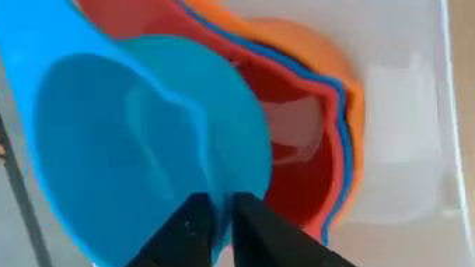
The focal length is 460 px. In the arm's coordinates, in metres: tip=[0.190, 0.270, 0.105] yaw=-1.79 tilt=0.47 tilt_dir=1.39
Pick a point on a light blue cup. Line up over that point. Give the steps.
Light blue cup: pixel (131, 129)
Spot straight below the gripper: (282, 148)
Error right in the image: about -0.036 m
Error up in the image: about 0.011 m
Image right, in the arm's axes = (cos(yaw), sin(yaw)) = (cos(-1.79), sin(-1.79)) = (-0.217, -0.976)
Image up, in the arm's axes = (-sin(yaw), cos(yaw)) = (0.976, -0.217)
Move = error right * image right + error up * image up = -0.036 * (-0.217, -0.976) + 0.011 * (0.976, -0.217) = (0.019, 0.033) m
Goal = tip + move = (0.190, 0.270) + (0.019, 0.033) = (0.209, 0.303) m
Length of the move = sqrt(0.019^2 + 0.033^2) = 0.038 m
Lined up already (within 0.02 m)? 0.038 >= 0.02, so no
